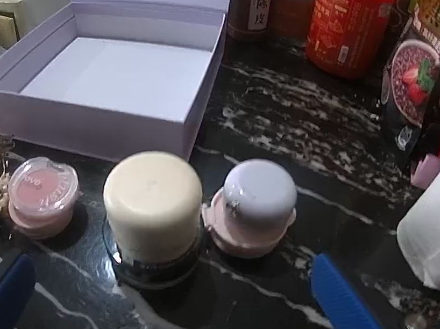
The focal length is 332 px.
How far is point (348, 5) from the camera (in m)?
0.326
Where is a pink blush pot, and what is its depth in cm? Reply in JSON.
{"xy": [44, 200], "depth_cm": 22.5}
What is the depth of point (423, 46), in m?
0.251
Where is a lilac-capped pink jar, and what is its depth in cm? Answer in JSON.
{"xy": [254, 209], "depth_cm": 20.1}
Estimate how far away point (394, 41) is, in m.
0.423
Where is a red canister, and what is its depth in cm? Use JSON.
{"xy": [350, 21], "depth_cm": 33.7}
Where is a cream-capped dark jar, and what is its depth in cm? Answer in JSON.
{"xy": [152, 209], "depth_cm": 16.5}
